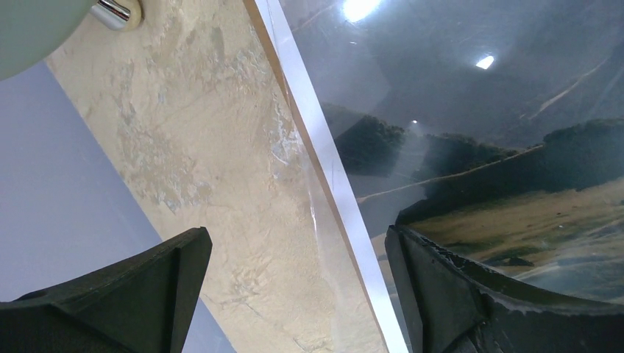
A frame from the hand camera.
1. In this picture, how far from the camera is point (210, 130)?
About 8.1 in from the camera.
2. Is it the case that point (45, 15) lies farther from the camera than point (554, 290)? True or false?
true
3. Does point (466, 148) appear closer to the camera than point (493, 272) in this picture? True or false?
false
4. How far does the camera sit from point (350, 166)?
It's roughly 6.1 in from the lens.
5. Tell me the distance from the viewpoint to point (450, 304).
3.5 in, roughly.
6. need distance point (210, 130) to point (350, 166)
Around 4.0 in, point to point.
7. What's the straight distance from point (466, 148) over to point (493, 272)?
Around 2.0 in, point to point.
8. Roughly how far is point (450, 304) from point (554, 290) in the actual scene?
About 2.6 in apart.
